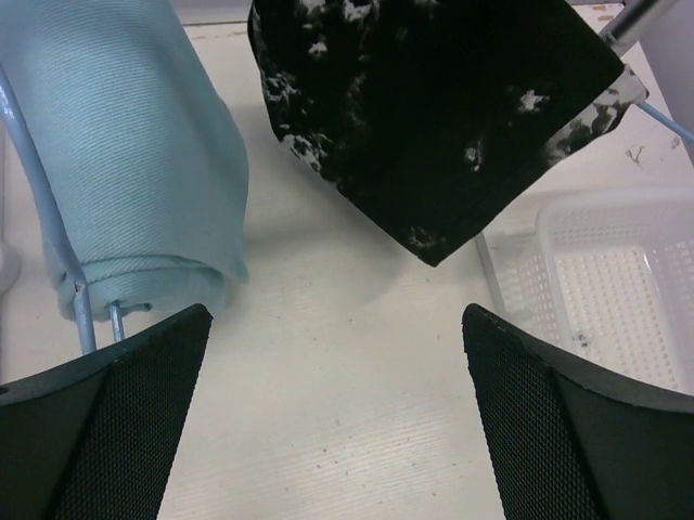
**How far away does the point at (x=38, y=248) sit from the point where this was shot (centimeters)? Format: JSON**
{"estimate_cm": 41.9}

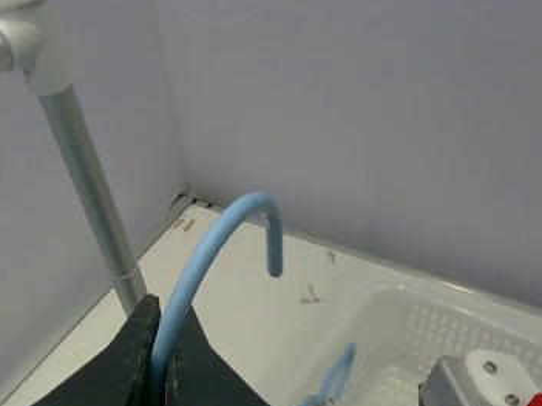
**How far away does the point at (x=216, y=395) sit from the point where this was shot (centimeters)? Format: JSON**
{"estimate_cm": 8.4}

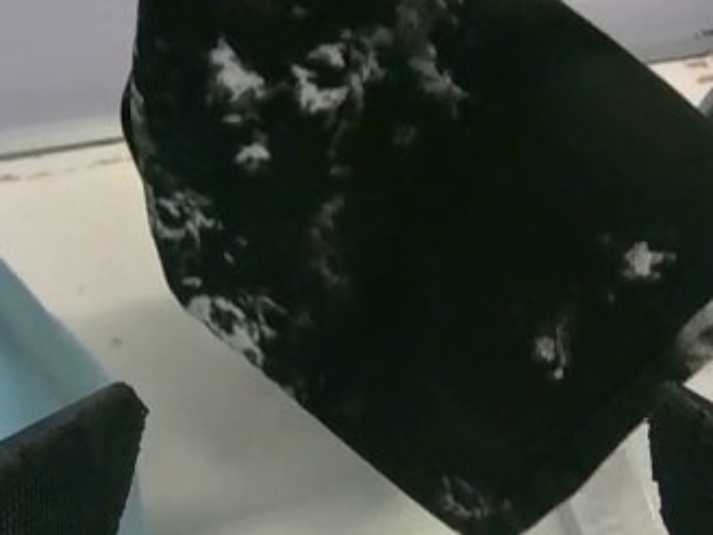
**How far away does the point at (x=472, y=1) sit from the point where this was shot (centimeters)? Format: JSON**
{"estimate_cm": 25.3}

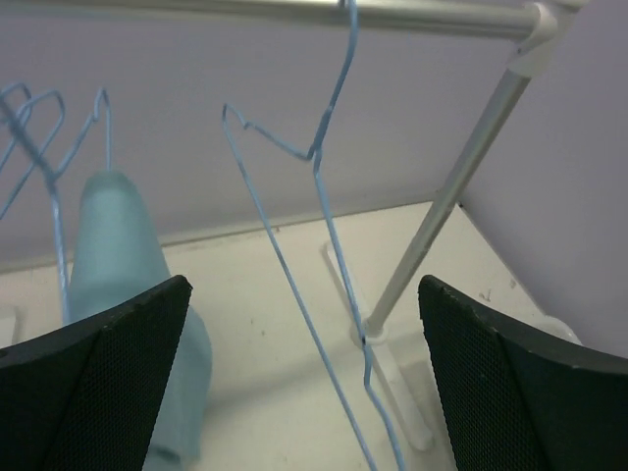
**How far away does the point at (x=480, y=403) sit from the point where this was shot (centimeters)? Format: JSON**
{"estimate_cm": 9.5}

